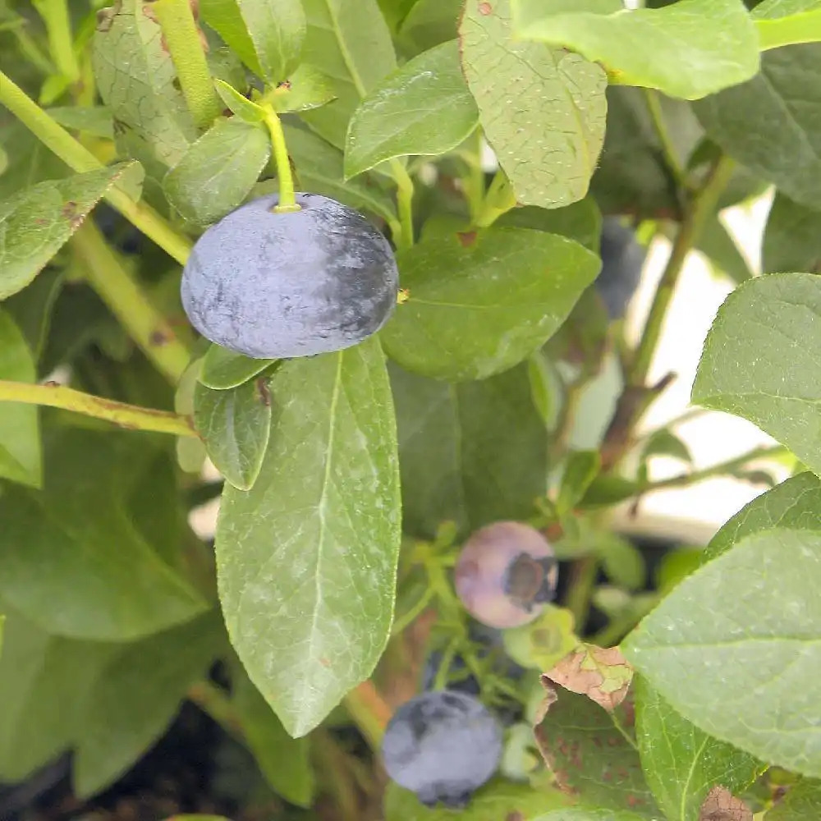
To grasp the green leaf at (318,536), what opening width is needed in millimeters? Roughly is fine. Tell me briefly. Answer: Somewhere near 17 millimetres.
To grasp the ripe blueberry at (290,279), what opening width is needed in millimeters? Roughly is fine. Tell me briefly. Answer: Somewhere near 17 millimetres.
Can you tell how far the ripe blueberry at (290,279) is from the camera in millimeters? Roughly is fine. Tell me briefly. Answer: I'd say 114 millimetres.
